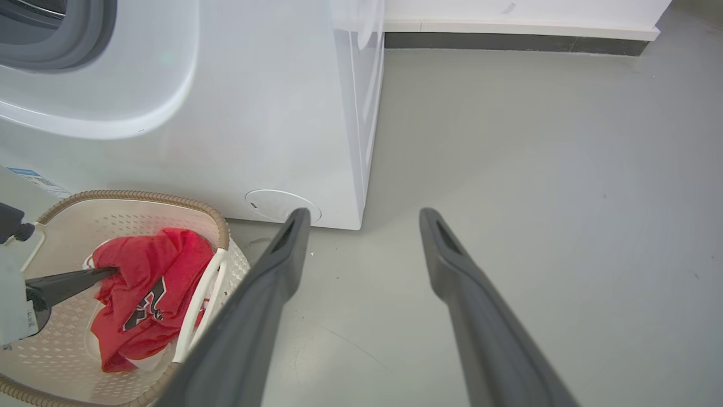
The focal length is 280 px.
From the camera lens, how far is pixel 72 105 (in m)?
0.311

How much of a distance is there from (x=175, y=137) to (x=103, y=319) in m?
0.301

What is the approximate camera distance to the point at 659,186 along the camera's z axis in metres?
0.495

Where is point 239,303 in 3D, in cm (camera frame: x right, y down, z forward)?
(-3.0, 2.6, 6.8)

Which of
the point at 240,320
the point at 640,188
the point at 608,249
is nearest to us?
the point at 240,320

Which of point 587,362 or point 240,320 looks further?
point 587,362

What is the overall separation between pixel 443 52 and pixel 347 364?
783mm

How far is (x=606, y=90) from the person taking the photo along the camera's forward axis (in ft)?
2.095

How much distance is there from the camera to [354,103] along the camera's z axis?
283 mm

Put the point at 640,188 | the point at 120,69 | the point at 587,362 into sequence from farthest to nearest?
1. the point at 640,188
2. the point at 587,362
3. the point at 120,69

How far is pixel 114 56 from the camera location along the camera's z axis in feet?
0.821

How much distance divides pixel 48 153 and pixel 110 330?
26.8 cm

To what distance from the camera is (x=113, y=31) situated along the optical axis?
0.750 feet

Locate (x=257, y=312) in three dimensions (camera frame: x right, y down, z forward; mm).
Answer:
(-25, 28, 68)

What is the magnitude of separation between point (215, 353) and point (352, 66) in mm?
256

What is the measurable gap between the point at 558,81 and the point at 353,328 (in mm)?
738

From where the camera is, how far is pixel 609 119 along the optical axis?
0.591 m

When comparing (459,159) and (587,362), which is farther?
(459,159)

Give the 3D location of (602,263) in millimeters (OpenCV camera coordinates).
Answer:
(391, 103, 434)

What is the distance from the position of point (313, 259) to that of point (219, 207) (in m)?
0.175

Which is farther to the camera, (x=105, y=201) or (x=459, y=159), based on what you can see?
(x=459, y=159)

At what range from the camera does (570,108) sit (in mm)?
615

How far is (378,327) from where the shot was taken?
414mm
